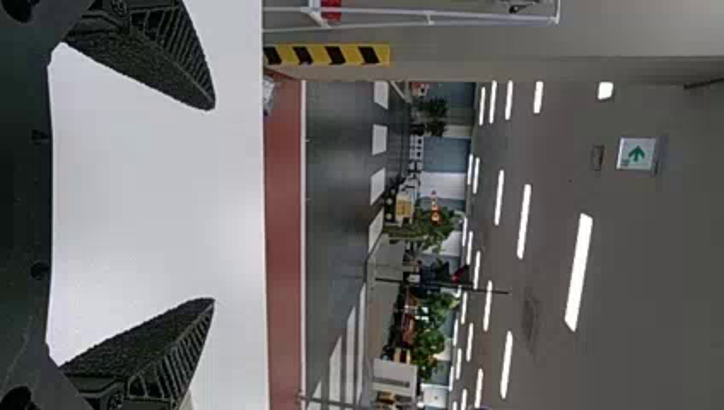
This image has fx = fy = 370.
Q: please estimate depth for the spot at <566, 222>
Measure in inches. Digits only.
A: 172
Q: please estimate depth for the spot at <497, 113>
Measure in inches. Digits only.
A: 350
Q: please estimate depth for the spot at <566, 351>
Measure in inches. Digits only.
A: 159
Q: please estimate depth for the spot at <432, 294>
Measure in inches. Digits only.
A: 332
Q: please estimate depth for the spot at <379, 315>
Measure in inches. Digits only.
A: 303
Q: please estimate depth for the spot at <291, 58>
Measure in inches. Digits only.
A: 83
